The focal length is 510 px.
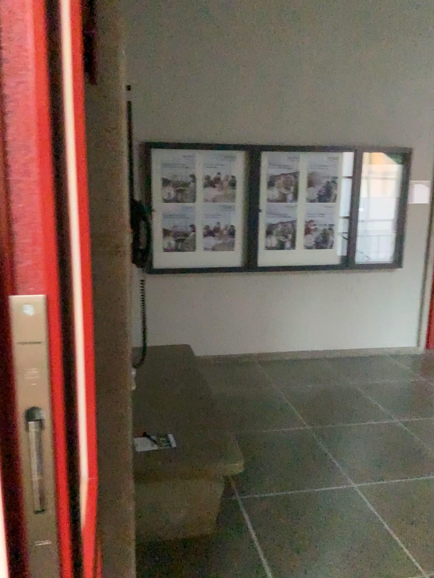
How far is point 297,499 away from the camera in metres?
2.74

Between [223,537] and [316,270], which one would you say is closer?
[223,537]

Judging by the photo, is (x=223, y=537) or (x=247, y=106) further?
(x=247, y=106)

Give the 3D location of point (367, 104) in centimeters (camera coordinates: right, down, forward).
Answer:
(135, -167, 458)

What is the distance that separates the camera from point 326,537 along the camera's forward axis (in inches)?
96.5

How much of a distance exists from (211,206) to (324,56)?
1.63 metres

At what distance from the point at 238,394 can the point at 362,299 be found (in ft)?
5.63

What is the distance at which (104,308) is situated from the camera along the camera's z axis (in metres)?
1.07

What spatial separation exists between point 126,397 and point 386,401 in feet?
10.7

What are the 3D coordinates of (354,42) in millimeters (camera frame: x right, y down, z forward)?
(1210, -2166, 4447)

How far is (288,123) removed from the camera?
4.48 m

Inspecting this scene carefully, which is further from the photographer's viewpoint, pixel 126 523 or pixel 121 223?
pixel 126 523

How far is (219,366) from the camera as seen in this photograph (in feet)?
15.4

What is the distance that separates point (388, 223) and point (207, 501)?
3357 mm

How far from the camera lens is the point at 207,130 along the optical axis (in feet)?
14.3

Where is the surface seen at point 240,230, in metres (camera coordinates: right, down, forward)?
(0.21, -0.53, 4.60)

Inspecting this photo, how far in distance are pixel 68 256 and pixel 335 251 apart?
443 cm

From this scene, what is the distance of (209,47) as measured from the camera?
13.8 feet

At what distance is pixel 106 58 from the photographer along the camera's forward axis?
98 centimetres

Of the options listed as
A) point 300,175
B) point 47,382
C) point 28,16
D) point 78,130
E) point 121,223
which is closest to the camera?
point 28,16

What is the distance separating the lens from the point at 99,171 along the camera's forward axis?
3.32 feet

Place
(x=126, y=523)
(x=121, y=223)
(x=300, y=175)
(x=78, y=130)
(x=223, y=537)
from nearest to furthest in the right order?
(x=78, y=130) < (x=121, y=223) < (x=126, y=523) < (x=223, y=537) < (x=300, y=175)

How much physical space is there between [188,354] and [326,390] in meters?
1.24
